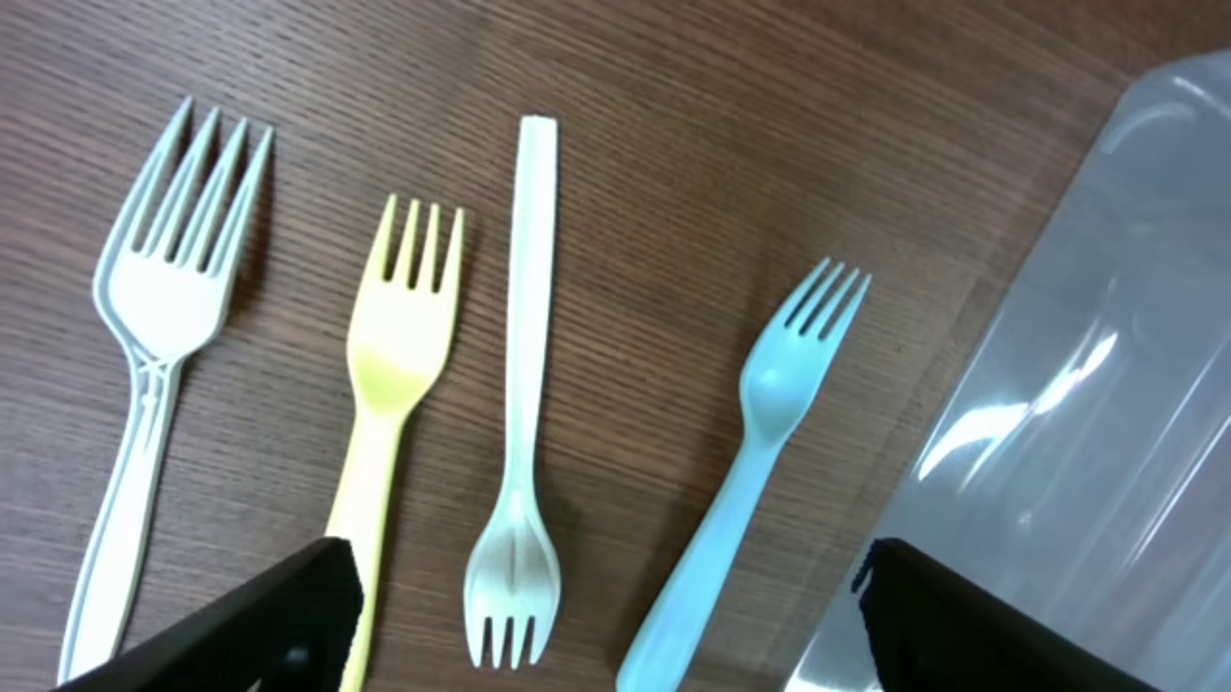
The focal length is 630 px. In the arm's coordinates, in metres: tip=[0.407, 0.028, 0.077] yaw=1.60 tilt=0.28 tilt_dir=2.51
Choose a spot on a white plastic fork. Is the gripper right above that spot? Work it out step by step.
White plastic fork: at (510, 594)
Going straight down, the gripper lands at: (560, 391)
Error right in the image ≈ -0.017 m
Error up in the image ≈ -0.058 m
Image right, in the arm's axes = (cos(yaw), sin(yaw)) = (cos(1.60), sin(1.60)) = (-0.029, 1.000)
Image up, in the arm's axes = (-sin(yaw), cos(yaw)) = (-1.000, -0.029)
Move = error right · image right + error up · image up = -0.017 · (-0.029, 1.000) + (-0.058) · (-1.000, -0.029) = (0.058, -0.015) m
New position = tip + move = (0.407, 0.028) + (0.058, -0.015) = (0.465, 0.013) m
Length of the move = √(0.058² + (-0.015)²) = 0.060 m
Lined up (within 0.02 m)? 0.060 ≥ 0.02, so no
